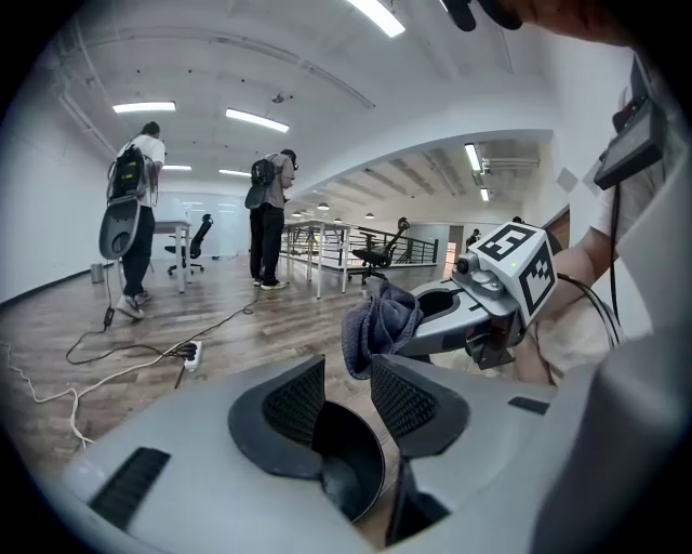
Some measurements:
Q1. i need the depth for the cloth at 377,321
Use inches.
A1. 5.2 in.

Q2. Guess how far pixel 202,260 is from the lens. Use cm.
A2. 356.1 cm.

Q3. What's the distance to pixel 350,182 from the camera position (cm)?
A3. 419.3 cm.

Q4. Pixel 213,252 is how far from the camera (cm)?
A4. 393.0 cm.

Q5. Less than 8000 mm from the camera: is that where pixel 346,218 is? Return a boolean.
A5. True

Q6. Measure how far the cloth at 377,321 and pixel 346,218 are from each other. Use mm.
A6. 5220 mm.

